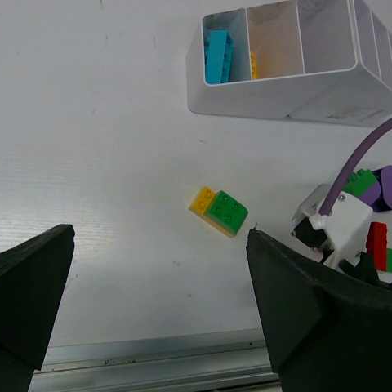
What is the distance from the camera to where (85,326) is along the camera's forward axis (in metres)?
0.34

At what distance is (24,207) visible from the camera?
1.129 feet

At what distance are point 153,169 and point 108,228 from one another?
0.09 m

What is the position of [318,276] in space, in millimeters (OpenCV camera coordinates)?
(34, 22, 91)

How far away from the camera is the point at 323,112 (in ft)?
1.48

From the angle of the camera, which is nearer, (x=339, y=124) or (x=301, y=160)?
(x=301, y=160)

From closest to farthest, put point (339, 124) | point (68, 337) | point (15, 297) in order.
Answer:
1. point (15, 297)
2. point (68, 337)
3. point (339, 124)

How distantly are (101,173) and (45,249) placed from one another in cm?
27.2

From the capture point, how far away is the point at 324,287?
0.266 feet

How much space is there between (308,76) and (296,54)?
33 millimetres

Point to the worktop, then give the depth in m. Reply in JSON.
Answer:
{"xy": [73, 123], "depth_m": 0.378}

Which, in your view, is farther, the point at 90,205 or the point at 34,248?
the point at 90,205

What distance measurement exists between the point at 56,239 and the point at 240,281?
12.25 inches

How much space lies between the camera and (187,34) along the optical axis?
0.45m

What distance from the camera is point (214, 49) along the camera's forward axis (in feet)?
1.20

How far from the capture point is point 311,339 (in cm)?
8.3

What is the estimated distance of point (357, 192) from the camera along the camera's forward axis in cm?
44.1

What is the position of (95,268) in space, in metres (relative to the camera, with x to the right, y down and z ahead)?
(-0.114, 0.082, 0.354)
